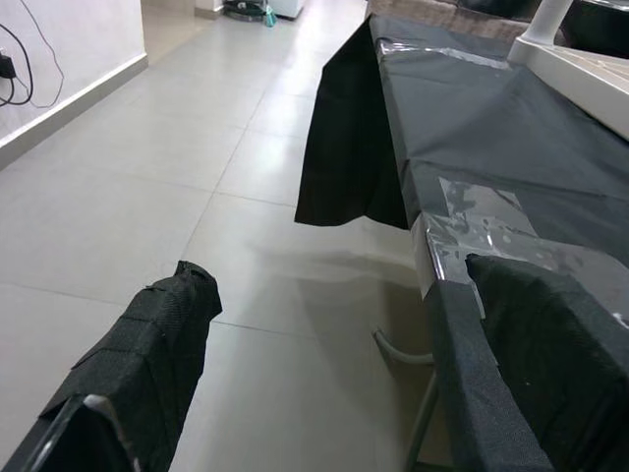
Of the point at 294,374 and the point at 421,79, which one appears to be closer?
the point at 421,79

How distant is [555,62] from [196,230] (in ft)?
3.181

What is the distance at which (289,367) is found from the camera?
902 millimetres

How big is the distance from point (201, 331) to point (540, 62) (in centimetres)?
66.1

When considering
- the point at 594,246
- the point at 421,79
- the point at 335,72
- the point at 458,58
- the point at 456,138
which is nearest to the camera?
the point at 594,246

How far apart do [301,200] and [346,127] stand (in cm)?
23.4

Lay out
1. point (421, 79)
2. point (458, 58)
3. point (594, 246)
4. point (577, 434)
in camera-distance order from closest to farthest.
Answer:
point (577, 434) < point (594, 246) < point (421, 79) < point (458, 58)

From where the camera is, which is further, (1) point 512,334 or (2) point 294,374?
(2) point 294,374

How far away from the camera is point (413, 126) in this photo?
0.346 m

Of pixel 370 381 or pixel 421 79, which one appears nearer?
pixel 421 79

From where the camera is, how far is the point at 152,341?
0.224 ft

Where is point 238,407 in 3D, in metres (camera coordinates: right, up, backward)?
(-0.171, -0.343, -0.810)

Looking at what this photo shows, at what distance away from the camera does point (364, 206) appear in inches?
41.26

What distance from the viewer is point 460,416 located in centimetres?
14.9

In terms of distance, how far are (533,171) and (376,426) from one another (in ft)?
2.261

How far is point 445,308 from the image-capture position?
7.26 inches

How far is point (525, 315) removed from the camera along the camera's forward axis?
0.264 ft

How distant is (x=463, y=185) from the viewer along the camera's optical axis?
0.910 feet

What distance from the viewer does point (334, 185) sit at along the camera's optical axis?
981 mm

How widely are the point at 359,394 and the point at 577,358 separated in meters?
0.885

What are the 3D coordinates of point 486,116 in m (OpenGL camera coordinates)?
(0.164, 0.121, -0.399)

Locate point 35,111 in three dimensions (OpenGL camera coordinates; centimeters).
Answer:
(-97.1, 42.8, -134.0)
